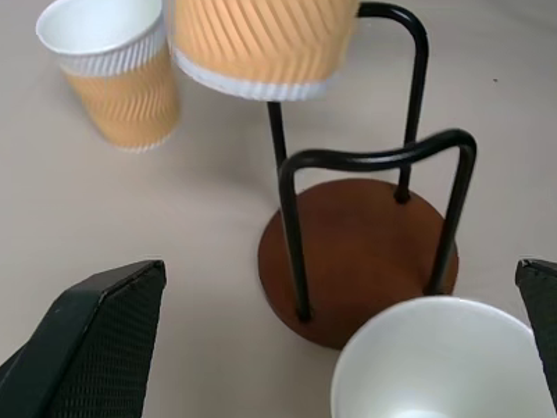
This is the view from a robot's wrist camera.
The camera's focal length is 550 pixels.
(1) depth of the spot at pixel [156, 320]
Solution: 9.9 cm
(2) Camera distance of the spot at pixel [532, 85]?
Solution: 36.4 cm
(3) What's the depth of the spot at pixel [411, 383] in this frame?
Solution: 21.7 cm
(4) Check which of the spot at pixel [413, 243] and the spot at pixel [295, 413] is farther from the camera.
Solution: the spot at pixel [413, 243]
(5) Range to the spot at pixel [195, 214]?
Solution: 32.4 cm
